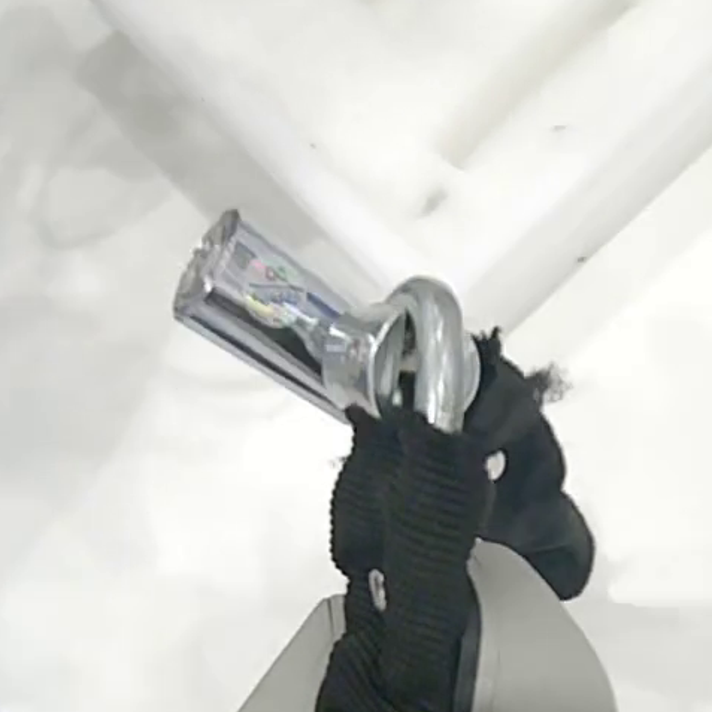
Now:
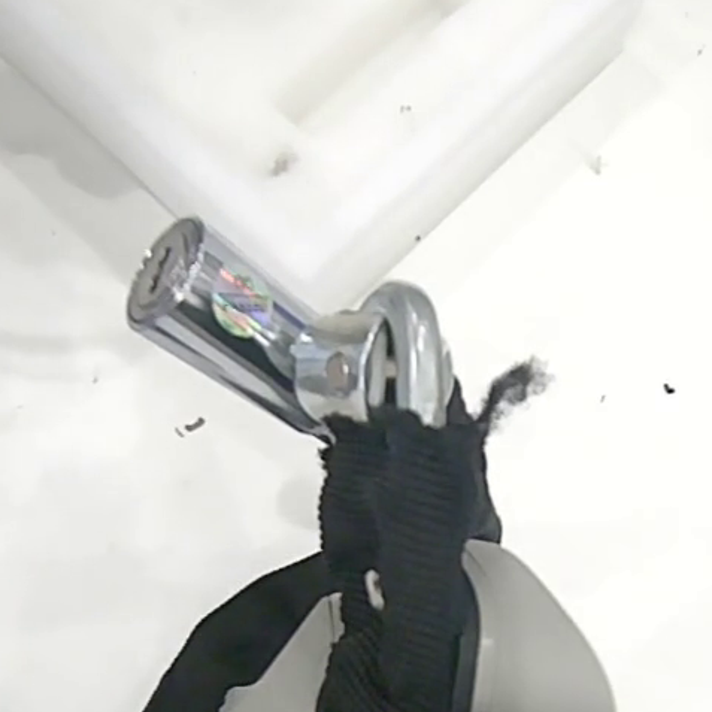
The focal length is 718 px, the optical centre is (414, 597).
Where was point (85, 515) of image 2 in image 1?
[254, 540]
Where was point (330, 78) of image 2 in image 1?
[489, 109]
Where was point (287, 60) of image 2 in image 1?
[447, 98]
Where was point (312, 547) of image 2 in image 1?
hidden
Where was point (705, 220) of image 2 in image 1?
out of view
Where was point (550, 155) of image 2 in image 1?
out of view
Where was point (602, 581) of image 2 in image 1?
out of view
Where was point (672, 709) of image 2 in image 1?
out of view
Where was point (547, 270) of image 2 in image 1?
out of view
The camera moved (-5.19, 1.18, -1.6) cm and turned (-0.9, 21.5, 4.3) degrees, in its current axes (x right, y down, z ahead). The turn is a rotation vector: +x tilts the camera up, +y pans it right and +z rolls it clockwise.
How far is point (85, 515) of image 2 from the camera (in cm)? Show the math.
In image 1: (254, 540)
Lens distortion: small
Corrected for the turn = (254, 540) rotated by (0.9, -21.5, -4.3) degrees = (-77, 543)
Shift in x = -77 − 85 = -162 px
Pixels from centre = -77 − 414 = -491 px
Depth = (focal length × move right − pixels from centre × move ahead) ÷ shift = (718 × (-5.19) − (-491) × (-1.6)) ÷ (-162) = (-3726.42 − 785.6) ÷ (-162) = -4512.02 ÷ (-162) = 27.9 cm
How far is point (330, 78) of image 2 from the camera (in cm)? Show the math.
In image 1: (489, 109)
Lens distortion: too large to triangulate
Depth ≈ 27.0 cm
